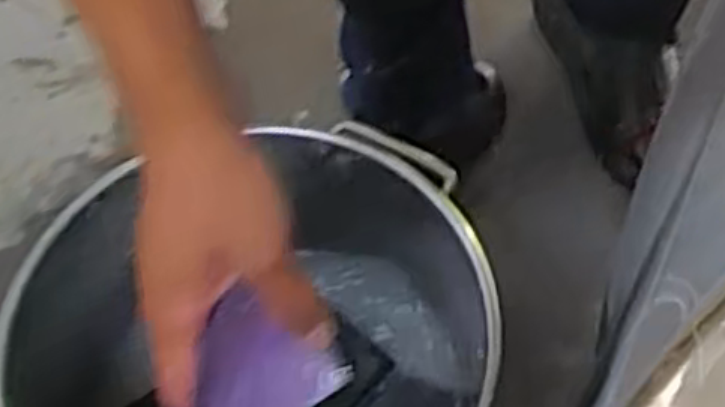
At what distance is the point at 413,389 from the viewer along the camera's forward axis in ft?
2.594

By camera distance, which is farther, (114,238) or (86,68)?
(86,68)

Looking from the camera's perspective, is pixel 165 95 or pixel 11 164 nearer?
pixel 165 95

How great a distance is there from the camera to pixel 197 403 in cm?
45.2

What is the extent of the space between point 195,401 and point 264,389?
1.19 inches

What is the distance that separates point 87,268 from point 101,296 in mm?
24

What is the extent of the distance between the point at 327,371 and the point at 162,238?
0.323 feet

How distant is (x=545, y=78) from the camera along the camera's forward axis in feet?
4.047

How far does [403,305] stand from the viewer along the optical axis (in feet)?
2.642

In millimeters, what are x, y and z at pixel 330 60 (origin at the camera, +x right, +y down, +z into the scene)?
(-38, -173, 1264)

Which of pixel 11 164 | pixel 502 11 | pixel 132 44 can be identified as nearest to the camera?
pixel 132 44

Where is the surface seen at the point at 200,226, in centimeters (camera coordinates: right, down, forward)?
(-6.6, 0.9, 42.5)

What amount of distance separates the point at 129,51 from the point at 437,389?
0.459 metres

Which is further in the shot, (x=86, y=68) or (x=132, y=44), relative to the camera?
(x=86, y=68)

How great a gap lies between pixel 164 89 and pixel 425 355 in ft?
1.441

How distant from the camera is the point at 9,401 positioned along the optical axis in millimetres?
637

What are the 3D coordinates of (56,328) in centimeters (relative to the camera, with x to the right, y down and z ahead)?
(-19.7, 8.0, 67.9)

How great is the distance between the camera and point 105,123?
108.7cm

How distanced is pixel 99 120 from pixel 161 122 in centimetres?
70.3

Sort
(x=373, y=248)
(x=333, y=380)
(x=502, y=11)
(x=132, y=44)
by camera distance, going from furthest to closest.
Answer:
(x=502, y=11), (x=373, y=248), (x=333, y=380), (x=132, y=44)

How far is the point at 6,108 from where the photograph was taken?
1113mm

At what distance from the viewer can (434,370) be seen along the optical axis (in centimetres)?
79.7

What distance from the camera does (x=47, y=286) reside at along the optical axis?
0.676 metres
